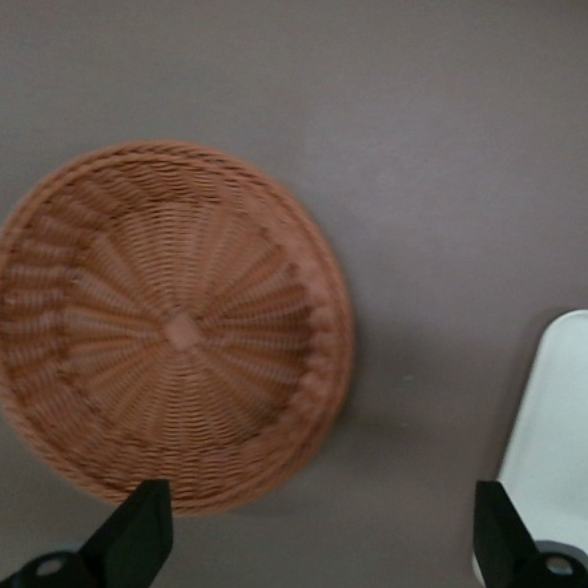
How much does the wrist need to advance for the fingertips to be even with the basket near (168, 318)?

The basket near (168, 318): 280 millimetres.

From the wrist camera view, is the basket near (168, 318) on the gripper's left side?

Yes

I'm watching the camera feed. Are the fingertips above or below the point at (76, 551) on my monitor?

In the image, the fingertips are above the point at (76, 551).

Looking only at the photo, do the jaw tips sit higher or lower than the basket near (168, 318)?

The jaw tips are lower in the photo.

